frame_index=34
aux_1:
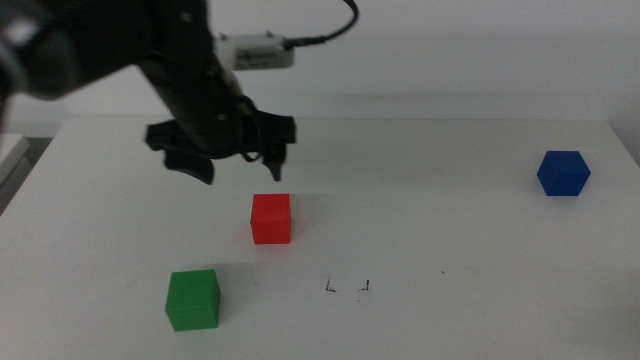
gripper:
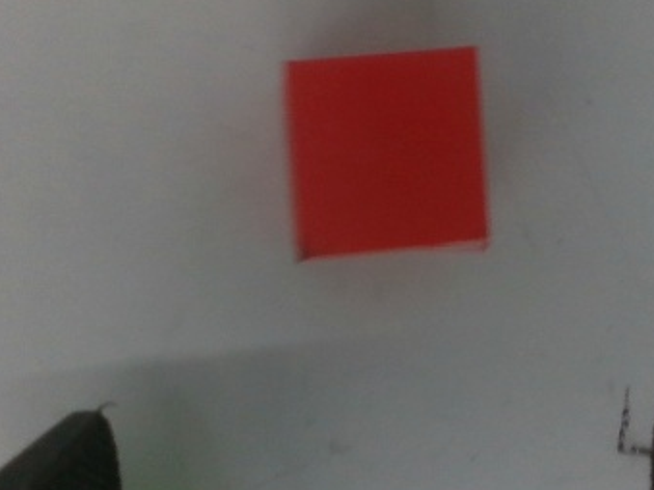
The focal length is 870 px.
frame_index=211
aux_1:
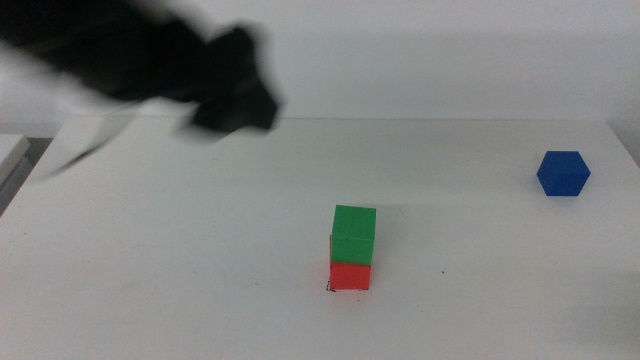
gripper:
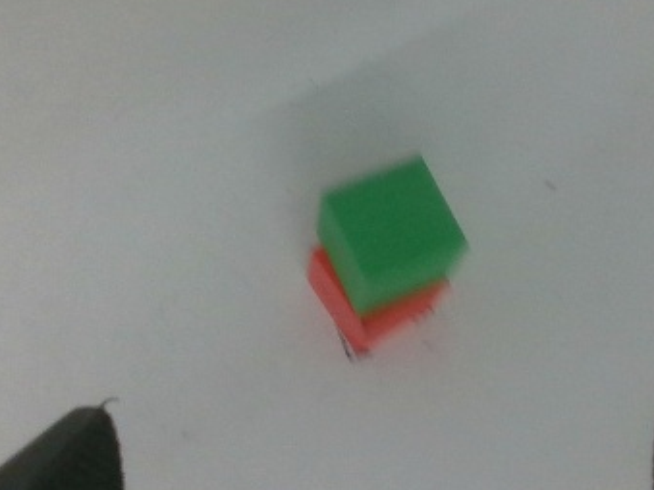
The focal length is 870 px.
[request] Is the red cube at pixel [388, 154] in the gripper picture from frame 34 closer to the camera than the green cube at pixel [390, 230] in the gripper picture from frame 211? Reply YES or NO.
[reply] YES
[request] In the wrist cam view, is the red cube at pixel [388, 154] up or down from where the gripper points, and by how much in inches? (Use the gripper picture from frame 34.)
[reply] 0.4 inches up
